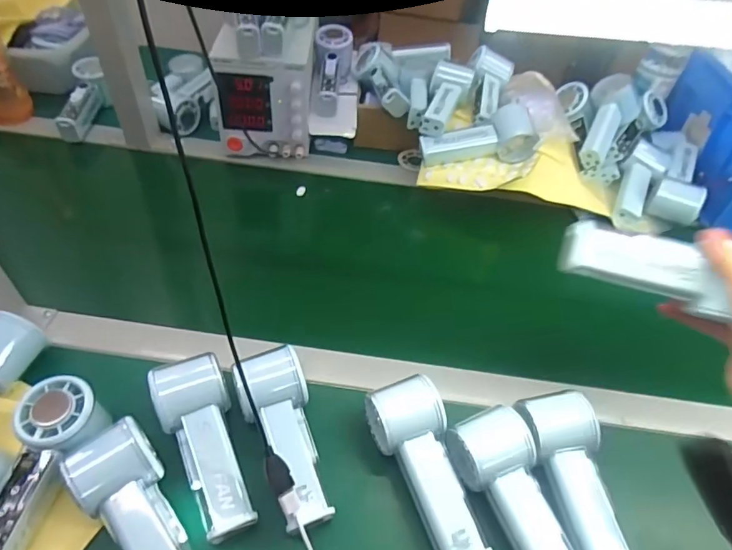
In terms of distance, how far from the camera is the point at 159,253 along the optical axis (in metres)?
0.882

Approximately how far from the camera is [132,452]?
0.378m

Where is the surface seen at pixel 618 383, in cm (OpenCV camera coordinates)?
(28.9, 12.4, 55.4)

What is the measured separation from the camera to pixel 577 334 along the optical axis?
586 millimetres

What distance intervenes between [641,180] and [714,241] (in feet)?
1.324

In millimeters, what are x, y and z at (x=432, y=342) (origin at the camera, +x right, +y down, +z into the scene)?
(89, 91, 648)

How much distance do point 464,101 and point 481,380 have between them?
17.10 inches

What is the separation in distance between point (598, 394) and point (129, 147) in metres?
0.726

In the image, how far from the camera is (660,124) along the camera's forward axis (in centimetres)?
76.3

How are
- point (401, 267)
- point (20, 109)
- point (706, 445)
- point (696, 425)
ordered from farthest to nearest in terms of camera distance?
point (20, 109) > point (401, 267) > point (696, 425) > point (706, 445)

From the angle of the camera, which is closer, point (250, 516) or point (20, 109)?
point (250, 516)

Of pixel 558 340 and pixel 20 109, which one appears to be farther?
pixel 20 109

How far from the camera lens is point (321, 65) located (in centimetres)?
73.5

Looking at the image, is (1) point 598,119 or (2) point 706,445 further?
(1) point 598,119

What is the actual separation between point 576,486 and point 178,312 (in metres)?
0.760

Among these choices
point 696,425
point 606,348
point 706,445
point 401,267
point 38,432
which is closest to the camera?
point 706,445

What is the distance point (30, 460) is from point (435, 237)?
497mm

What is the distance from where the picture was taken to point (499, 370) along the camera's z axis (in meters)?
0.625

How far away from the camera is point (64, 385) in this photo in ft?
1.314

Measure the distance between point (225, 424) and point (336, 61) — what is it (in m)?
0.550

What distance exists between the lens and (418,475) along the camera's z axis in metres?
0.401

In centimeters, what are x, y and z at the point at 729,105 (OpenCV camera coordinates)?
(50.8, -23.7, 67.6)

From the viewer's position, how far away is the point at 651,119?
748 millimetres
